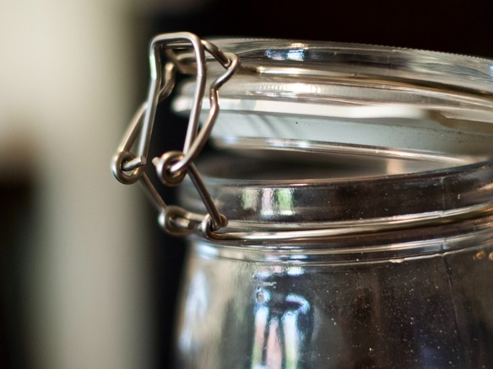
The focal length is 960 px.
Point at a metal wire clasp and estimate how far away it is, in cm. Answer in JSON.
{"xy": [194, 133], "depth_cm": 24.5}
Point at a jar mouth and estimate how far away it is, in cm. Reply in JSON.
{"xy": [360, 99], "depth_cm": 25.5}
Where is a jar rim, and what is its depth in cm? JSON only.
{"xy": [374, 63], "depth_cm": 25.6}
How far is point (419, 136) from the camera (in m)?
0.270
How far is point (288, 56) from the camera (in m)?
0.257
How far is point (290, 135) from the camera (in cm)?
27.5
